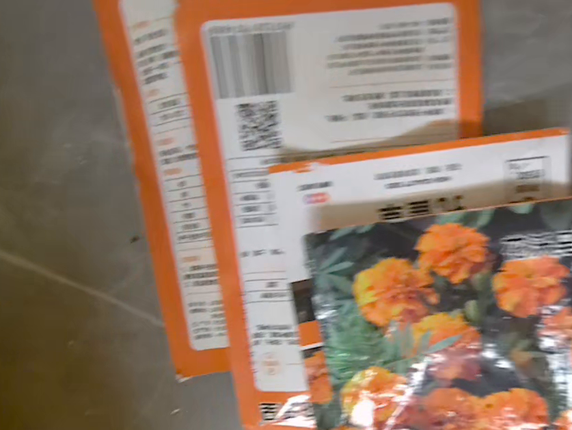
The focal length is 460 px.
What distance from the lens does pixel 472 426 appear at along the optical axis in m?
0.173

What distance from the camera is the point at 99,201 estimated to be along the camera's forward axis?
236mm

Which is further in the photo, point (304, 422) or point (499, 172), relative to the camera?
point (304, 422)

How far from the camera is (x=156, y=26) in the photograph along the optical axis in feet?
0.713

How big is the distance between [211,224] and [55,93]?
0.090 m

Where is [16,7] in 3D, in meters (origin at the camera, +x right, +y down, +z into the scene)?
(-0.110, -0.079, 0.241)

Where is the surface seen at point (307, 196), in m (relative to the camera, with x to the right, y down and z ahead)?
(0.011, -0.006, 0.194)

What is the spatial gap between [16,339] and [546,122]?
0.266m

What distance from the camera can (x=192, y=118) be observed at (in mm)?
209

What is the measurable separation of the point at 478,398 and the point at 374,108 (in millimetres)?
118

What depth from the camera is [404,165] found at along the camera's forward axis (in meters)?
0.179

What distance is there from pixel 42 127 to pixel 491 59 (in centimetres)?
19.7

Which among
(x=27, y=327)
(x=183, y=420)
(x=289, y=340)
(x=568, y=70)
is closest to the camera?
(x=568, y=70)

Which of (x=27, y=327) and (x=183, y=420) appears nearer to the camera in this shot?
(x=183, y=420)

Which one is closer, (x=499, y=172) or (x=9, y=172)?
(x=499, y=172)

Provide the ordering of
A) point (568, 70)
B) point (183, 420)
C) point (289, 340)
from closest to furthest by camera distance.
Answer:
1. point (568, 70)
2. point (289, 340)
3. point (183, 420)

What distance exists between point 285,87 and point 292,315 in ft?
0.287

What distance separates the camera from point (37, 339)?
25.5 cm

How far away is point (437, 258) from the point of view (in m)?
0.169

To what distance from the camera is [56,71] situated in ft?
0.779

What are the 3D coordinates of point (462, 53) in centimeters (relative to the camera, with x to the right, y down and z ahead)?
(6.8, -5.7, 17.6)

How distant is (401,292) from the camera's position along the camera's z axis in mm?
174

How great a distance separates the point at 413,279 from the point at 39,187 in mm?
178
